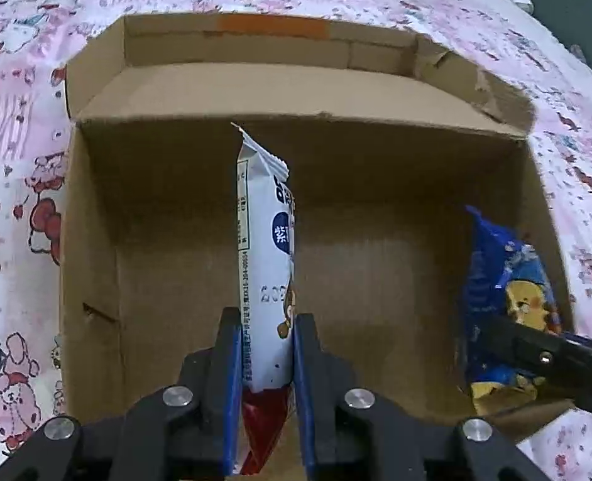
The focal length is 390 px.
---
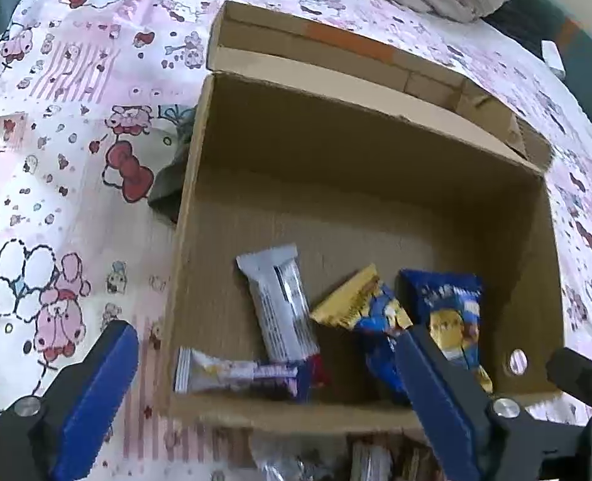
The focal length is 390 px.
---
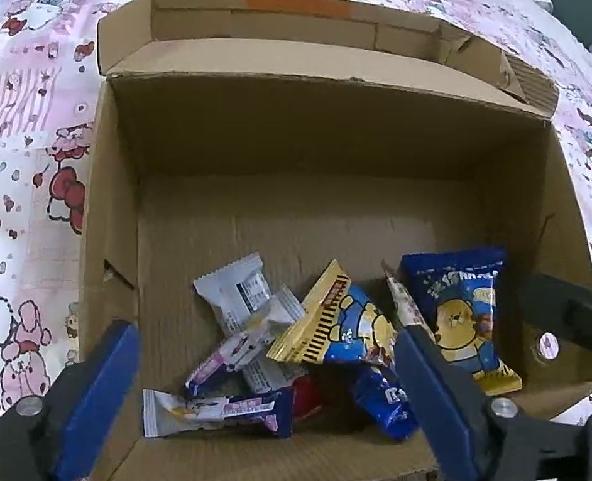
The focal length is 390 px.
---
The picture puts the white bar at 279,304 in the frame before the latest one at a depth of 0.262 m.
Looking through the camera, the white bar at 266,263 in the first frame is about 0.110 m away.
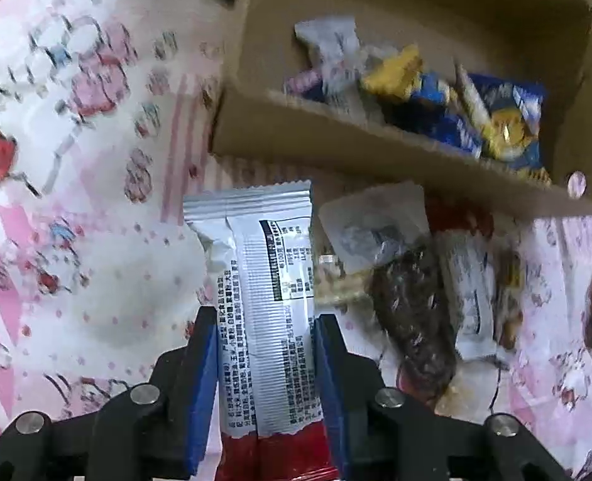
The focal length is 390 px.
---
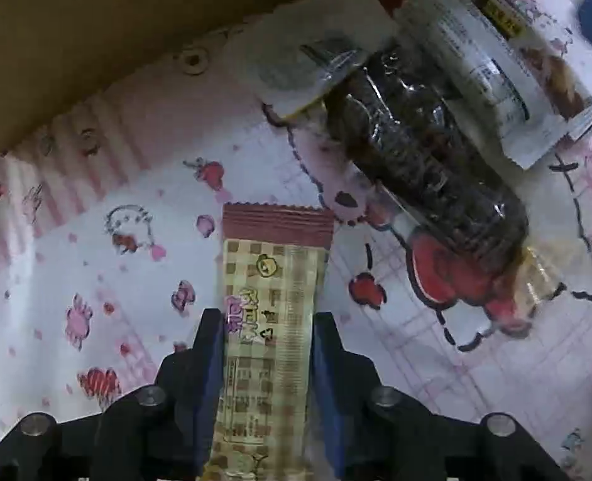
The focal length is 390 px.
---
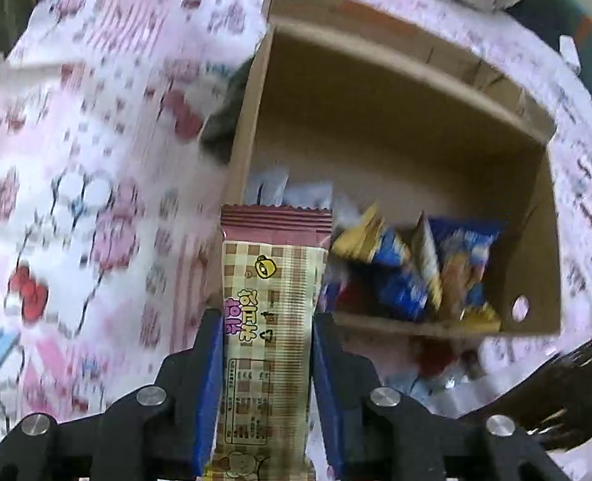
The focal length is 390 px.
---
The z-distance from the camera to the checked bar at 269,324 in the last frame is 0.116 m.
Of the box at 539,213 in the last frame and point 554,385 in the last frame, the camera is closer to point 554,385 in the last frame.
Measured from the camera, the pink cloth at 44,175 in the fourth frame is 0.175 m away.
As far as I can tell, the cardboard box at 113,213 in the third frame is 0.171 m from the camera.
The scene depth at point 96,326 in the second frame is 0.231 m.
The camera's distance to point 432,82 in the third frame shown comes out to 0.208 m.
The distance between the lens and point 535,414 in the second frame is 0.307 m.
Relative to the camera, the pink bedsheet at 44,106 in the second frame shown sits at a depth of 0.305 m.
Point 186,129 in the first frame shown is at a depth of 0.174 m.
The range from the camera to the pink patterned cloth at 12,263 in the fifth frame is 0.124 m.
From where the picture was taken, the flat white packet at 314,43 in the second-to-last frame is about 0.133 m away.
